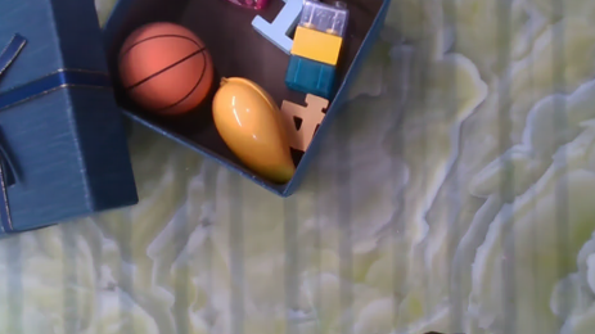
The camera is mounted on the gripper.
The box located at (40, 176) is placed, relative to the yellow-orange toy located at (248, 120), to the left in this shot.
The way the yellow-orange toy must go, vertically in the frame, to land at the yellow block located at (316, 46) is up.
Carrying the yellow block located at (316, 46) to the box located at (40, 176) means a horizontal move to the left in the frame.
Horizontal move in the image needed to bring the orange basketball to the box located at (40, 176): left.
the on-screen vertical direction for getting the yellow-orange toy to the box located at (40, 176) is down
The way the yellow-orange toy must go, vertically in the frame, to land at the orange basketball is up.
